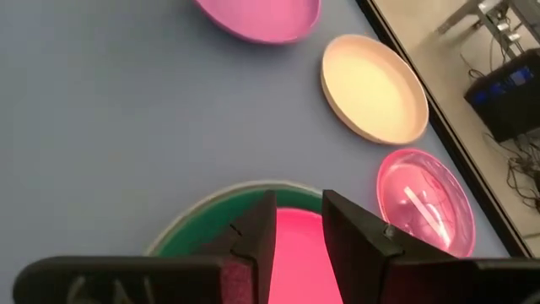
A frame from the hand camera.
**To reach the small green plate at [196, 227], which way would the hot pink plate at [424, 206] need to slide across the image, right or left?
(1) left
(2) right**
1

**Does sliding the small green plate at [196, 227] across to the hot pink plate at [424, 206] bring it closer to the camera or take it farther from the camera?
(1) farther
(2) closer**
1

